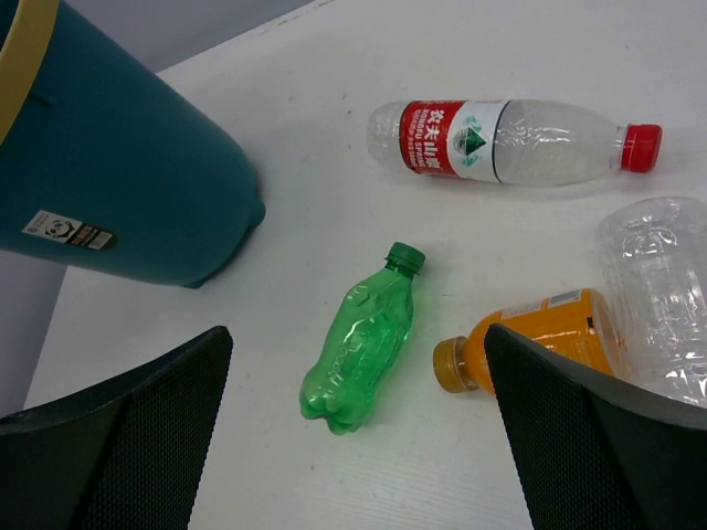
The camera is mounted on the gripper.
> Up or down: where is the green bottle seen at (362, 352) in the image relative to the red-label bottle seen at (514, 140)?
down
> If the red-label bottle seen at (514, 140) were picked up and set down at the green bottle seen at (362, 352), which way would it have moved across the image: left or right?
left
